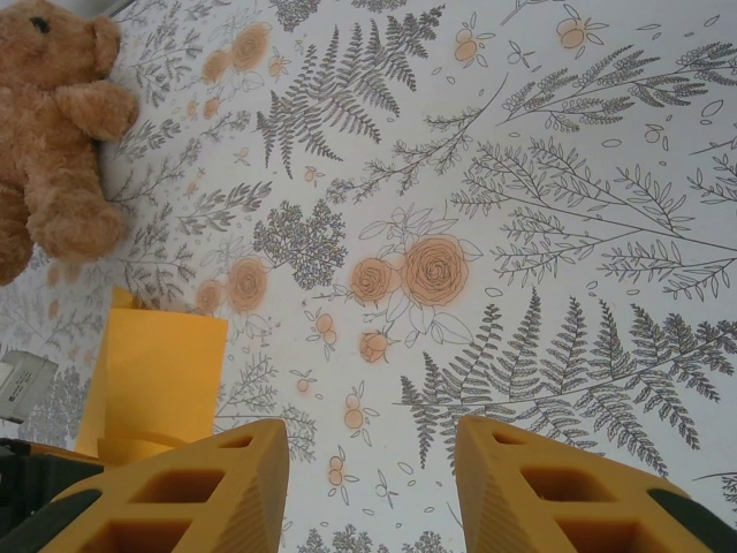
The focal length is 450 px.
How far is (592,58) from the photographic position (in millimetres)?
223

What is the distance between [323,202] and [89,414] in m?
0.313

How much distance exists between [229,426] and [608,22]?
0.332 metres

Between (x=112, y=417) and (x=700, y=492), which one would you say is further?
(x=112, y=417)

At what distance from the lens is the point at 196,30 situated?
1.344 ft

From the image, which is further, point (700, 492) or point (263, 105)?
point (263, 105)

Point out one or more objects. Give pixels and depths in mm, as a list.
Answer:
- teddy (52, 128): 425 mm
- paper (162, 369): 354 mm

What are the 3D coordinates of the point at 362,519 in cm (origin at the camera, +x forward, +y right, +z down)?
(25.6, -0.4, 13.8)

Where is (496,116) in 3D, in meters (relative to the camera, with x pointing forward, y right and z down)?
(0.245, 0.069, -0.086)

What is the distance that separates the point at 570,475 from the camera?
0.072 m

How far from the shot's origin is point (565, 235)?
8.61 inches

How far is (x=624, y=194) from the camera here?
20.8 cm

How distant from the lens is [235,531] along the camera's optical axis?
61 mm

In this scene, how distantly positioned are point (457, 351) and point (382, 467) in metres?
0.079

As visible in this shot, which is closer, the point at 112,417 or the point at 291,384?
the point at 291,384

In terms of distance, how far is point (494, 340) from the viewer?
0.230m

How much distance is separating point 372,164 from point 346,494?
19.9 centimetres

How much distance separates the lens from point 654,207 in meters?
0.201
